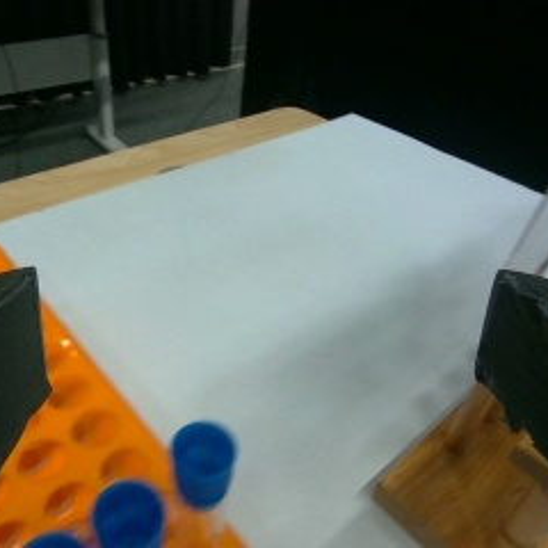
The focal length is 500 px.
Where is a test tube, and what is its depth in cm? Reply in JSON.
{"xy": [202, 446], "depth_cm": 12.1}
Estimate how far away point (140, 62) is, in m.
2.331
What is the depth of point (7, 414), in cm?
8.0
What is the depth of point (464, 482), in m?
0.224
